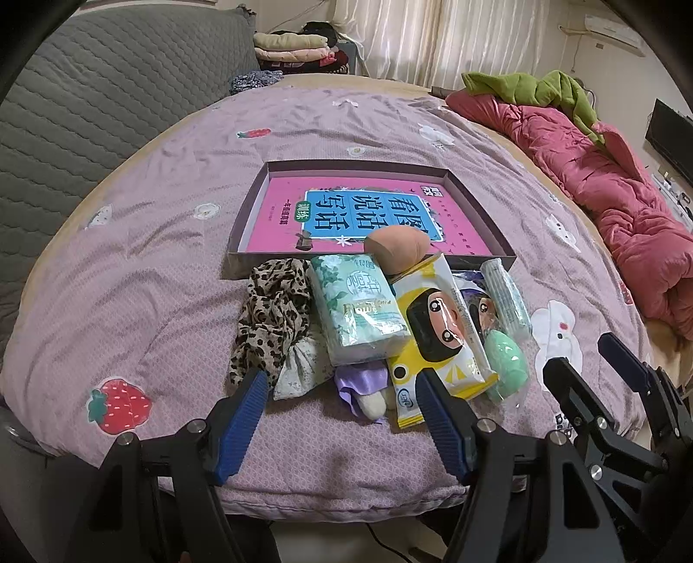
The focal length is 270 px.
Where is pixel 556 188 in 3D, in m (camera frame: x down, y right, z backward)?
(-0.341, 0.632, -0.545)

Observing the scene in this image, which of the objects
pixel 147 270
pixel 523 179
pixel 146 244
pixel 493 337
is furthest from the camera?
pixel 523 179

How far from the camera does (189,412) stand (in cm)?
17.2

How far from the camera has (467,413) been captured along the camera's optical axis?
0.081 meters

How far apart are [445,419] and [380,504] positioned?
135 mm

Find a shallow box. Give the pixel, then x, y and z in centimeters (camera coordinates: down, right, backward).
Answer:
(243,263), at (-3.6, -9.2, -23.1)

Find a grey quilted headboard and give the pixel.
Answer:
(87, 108)

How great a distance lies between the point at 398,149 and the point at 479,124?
26.87 inches

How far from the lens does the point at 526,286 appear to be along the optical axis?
0.273 meters

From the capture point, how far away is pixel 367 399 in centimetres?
17.4

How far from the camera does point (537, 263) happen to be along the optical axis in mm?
307

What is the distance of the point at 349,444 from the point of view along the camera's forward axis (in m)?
0.172

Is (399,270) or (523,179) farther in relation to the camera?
(523,179)

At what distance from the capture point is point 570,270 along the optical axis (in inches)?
12.11

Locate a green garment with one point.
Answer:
(533,87)

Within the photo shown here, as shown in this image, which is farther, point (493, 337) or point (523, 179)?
point (523, 179)

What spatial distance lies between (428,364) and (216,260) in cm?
23.2

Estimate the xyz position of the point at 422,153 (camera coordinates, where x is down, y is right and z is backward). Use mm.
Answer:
(-292, 155, -447)

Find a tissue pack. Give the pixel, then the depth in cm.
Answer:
(355, 303), 16.7 cm

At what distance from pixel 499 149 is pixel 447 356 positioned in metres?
0.689

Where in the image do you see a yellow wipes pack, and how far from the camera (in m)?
(438, 329), 0.177 m

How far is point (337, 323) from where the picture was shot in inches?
6.24

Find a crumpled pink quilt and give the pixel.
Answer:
[607,186]
